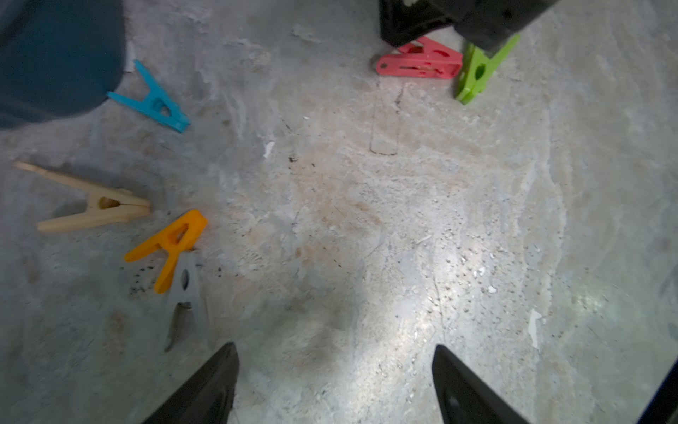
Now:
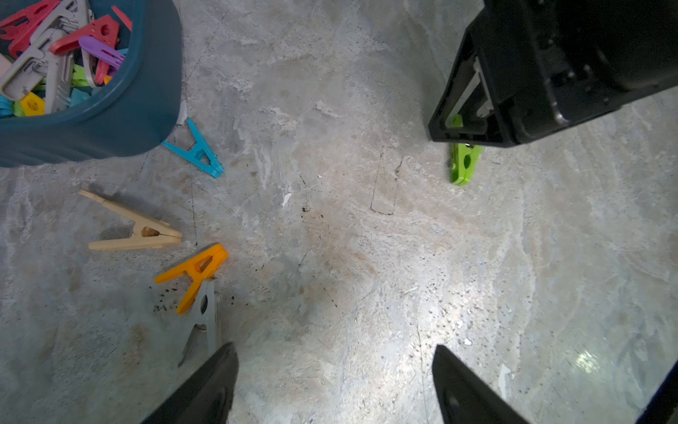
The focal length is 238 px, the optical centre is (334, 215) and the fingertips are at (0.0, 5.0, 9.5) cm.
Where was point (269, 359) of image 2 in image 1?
[269, 333]
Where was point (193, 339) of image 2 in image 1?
[180, 320]
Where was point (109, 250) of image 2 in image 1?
[66, 230]
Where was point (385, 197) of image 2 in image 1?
[385, 135]
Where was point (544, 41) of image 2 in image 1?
out of view
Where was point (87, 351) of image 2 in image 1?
[60, 345]
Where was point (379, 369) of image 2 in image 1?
[394, 330]
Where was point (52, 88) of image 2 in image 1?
out of view
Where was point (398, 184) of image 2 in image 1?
[400, 118]
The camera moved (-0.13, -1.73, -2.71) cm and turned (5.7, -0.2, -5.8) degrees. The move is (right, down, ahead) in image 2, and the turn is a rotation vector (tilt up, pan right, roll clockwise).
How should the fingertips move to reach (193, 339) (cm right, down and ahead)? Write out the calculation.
Match in image 1: (180, 320)
Lens distortion: small
With the camera's turn undone = (180, 320) rotated by (-5.7, 0.2, 5.8) degrees = (162, 332)
Disparity in x = 162 − 193 = -31 px
Pixels from centre = 162 − 334 = -172 px
Depth = (focal length × move right − pixels from centre × move ahead) ÷ disparity = (238 × (-0.13) − (-172) × (-2.71)) ÷ (-31) = (-30.94 − 466.12) ÷ (-31) = -497.06 ÷ (-31) = 16.0 cm
Right of the camera ≈ -9.5 cm
Down from the camera ≈ 7.8 cm
From the fingertips = (right, down, depth) − fingertips = (-9.5, 7.8, 16.0) − (0.0, 5.0, 9.5) = (-9.5, 2.8, 6.5) cm
Would the fingertips close on that exact spot? no
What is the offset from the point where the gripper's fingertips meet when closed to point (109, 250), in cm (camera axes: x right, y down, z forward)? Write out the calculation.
Match in image 1: (66, 230)
Lens distortion: small
With the camera's turn undone = (66, 230) rotated by (-5.7, 0.2, 5.8) degrees = (65, 227)
Disparity in x = 65 − 109 = -44 px
Pixels from centre = 65 − 334 = -269 px
Depth = (focal length × move right − pixels from centre × move ahead) ÷ disparity = (238 × (-0.13) − (-269) × (-2.71)) ÷ (-44) = (-30.94 − 728.99) ÷ (-44) = -759.93 ÷ (-44) = 17.3 cm
Right of the camera ≈ -16.4 cm
Down from the camera ≈ 2.4 cm
From the fingertips = (right, down, depth) − fingertips = (-16.4, 2.4, 17.3) − (0.0, 5.0, 9.5) = (-16.4, -2.6, 7.8) cm
Would the fingertips close on that exact spot? no
